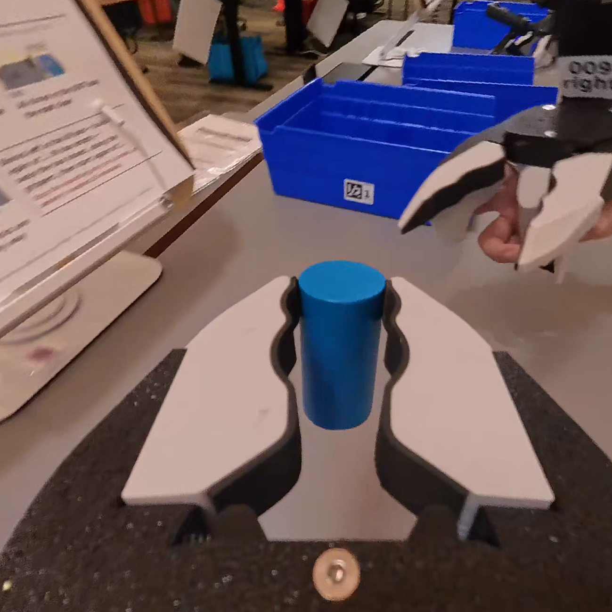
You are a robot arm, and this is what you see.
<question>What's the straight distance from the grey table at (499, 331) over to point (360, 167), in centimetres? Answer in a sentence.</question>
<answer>The distance separating the grey table at (499, 331) and point (360, 167) is roughly 25.8 centimetres.</answer>
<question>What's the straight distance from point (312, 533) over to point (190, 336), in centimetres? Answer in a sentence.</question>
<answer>The distance separating point (312, 533) and point (190, 336) is roughly 21.5 centimetres.</answer>
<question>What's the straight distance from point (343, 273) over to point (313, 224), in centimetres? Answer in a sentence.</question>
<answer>The distance separating point (343, 273) and point (313, 224) is roughly 39.2 centimetres.</answer>
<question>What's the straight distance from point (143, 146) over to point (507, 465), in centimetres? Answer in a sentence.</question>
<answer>The distance separating point (143, 146) and point (507, 465) is roughly 39.2 centimetres.</answer>
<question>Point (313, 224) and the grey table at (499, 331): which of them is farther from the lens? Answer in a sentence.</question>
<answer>As for point (313, 224) and the grey table at (499, 331), the farther away is point (313, 224).</answer>
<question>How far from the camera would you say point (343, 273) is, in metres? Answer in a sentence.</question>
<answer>The camera sees point (343, 273) at a depth of 0.130 metres.</answer>
